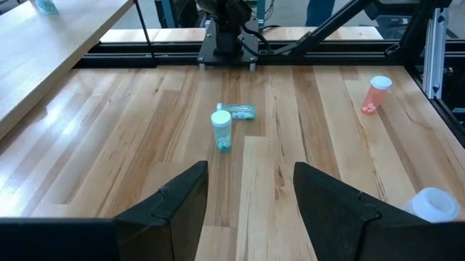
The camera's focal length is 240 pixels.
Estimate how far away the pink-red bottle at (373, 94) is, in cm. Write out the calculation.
Actual span ≈ 6.6 cm
Opposite edges: (363, 113), (384, 76)
Apparent span = √((384 - 363)² + (113 - 76)²) = 43 px
Depth = focal length × actual span / apparent span = 240 × 6.6 / 43 = 36.8 cm
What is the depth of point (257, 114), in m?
0.405
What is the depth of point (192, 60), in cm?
51.3
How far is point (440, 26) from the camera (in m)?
0.399
